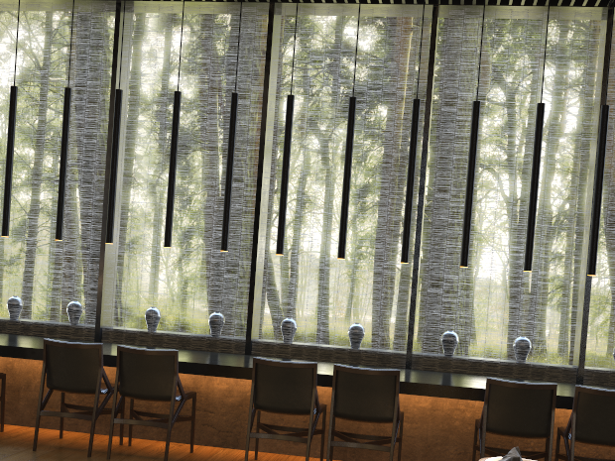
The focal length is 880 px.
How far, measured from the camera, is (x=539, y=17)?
26.3 ft

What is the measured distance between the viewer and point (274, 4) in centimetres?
834

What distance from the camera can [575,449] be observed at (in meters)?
6.50

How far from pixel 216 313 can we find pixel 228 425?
5.22 feet

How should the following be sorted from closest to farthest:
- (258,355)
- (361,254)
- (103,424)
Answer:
1. (103,424)
2. (258,355)
3. (361,254)

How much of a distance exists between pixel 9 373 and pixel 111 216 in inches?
62.4

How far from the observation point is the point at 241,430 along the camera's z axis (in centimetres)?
690

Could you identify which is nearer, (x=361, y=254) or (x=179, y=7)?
(x=179, y=7)

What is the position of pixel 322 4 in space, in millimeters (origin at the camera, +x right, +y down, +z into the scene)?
(137, -2060, 8277)

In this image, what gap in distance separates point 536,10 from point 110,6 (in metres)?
4.02

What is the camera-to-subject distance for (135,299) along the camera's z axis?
21884 millimetres

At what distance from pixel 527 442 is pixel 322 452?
1.55 m

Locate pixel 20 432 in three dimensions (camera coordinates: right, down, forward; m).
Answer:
(-2.32, 1.63, 6.91)

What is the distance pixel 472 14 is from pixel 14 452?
18.1 ft

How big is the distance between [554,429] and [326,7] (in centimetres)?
431

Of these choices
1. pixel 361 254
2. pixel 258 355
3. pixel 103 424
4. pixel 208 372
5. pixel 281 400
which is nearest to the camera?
pixel 281 400

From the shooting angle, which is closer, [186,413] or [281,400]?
[281,400]

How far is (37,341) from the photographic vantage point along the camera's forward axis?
294 inches

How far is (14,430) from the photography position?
22.9ft

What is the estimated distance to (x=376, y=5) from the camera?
8207 millimetres

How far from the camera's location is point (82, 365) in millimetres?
6344

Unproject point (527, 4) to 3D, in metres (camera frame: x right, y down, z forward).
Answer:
(1.92, -1.97, 7.96)

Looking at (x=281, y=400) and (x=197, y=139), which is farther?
(x=197, y=139)
